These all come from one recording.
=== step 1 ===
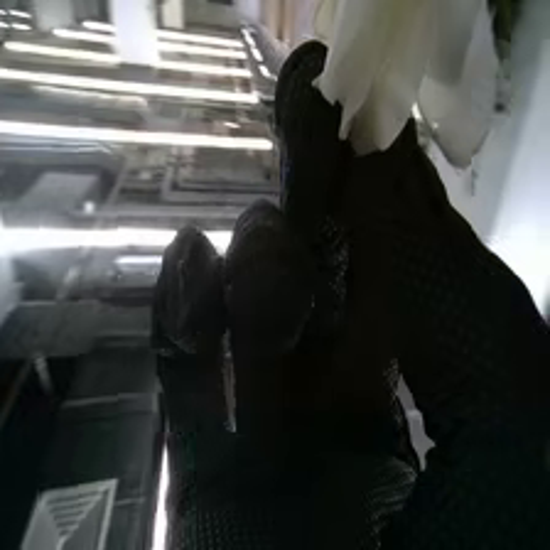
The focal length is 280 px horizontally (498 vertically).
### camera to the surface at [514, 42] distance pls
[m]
About 1.84 m

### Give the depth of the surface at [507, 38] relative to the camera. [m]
About 1.87 m

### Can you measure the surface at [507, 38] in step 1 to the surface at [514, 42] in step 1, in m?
About 0.05 m

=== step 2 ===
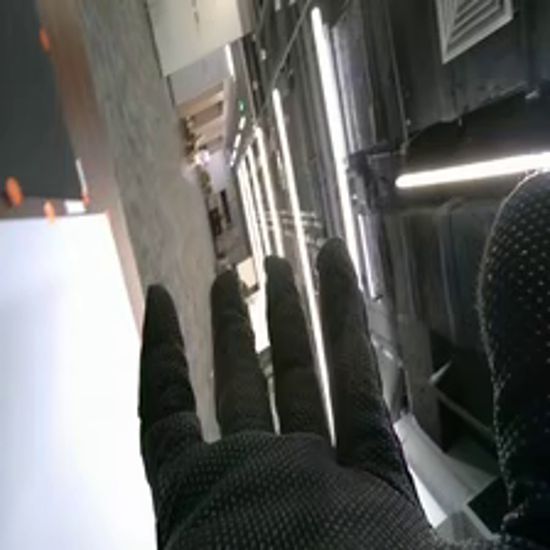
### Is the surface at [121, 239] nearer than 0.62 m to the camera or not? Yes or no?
Yes

